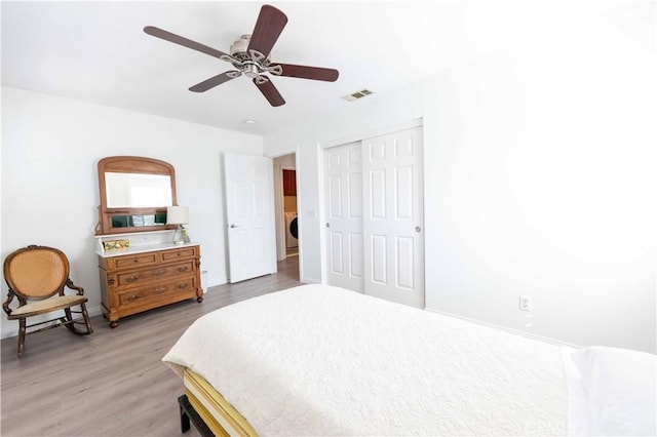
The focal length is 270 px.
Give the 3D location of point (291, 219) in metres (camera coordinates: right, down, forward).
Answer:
(-0.90, 0.01, 6.45)

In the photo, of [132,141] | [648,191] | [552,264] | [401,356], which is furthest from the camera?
[132,141]

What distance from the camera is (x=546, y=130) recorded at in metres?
2.00

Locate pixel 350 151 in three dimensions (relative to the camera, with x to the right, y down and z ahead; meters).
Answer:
(0.28, -0.86, 3.46)

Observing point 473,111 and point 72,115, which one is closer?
point 473,111

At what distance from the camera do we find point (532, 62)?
2027 millimetres

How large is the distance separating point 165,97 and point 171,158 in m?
0.94

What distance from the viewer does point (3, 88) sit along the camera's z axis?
2535mm

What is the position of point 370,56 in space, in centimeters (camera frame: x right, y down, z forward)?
(34, -131, 218)

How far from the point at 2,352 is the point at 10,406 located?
1.04 m

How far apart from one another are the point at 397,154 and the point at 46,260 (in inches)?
144

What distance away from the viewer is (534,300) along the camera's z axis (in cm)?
213

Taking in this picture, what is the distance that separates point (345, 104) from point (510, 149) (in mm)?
1804

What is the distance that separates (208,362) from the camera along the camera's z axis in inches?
46.2

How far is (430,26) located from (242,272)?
3.79 m

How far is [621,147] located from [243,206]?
406 cm

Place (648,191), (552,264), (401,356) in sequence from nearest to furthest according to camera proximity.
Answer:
(401,356) → (648,191) → (552,264)

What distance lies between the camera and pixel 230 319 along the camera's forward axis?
53.5 inches

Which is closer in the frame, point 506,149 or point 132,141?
point 506,149

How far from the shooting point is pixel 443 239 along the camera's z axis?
2.58 m

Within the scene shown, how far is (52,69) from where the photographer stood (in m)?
2.23

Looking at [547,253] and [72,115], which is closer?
[547,253]

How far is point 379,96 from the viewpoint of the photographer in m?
2.97
